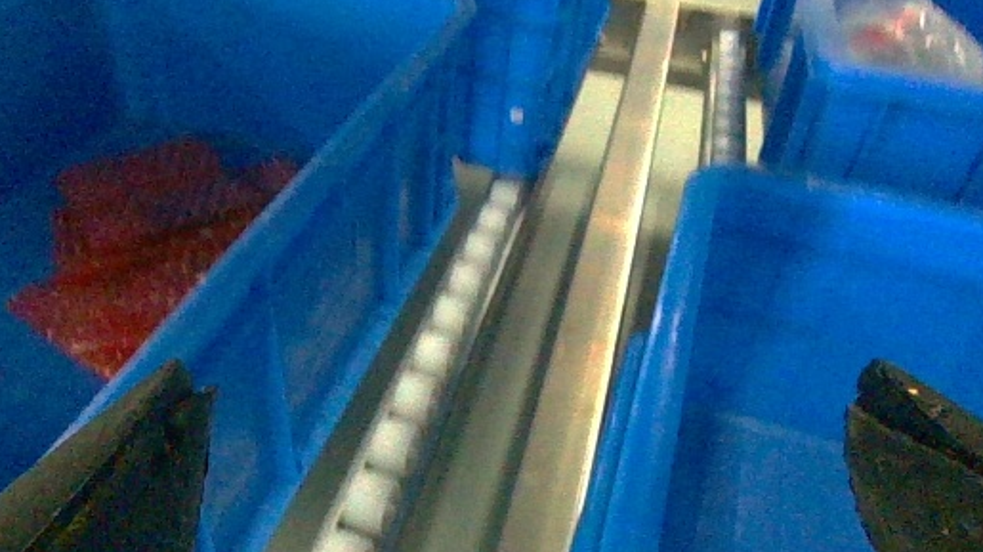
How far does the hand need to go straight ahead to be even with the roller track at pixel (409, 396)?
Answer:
Roughly 10.2 inches.
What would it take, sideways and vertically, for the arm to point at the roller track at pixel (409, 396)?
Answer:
Move 1.6 inches to the left and 9.7 inches down.
